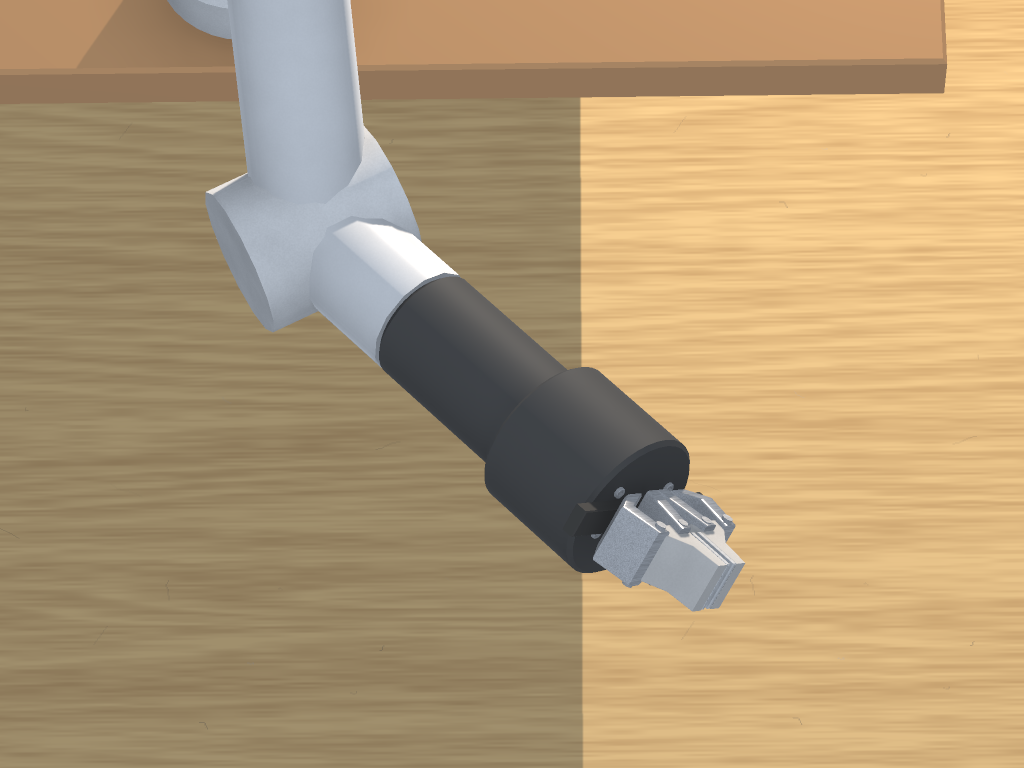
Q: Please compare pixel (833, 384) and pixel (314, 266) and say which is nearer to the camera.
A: Pixel (314, 266) sits closer.
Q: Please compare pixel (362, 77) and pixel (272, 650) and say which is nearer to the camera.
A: Pixel (362, 77) sits closer.
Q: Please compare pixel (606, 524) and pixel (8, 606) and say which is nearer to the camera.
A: Pixel (606, 524) sits closer.
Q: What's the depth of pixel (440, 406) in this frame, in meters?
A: 1.9 meters, roughly.
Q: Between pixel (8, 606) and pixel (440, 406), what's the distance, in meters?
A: Just about 0.9 meters.
